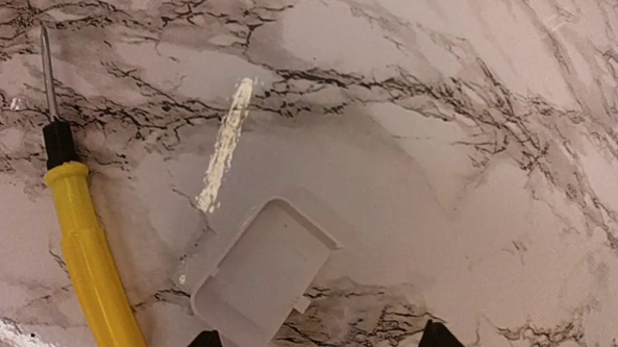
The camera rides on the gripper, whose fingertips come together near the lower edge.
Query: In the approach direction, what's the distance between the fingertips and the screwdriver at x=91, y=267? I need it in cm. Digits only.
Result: 2
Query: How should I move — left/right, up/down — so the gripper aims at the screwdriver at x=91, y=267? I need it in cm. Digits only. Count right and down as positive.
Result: (-8, -1)
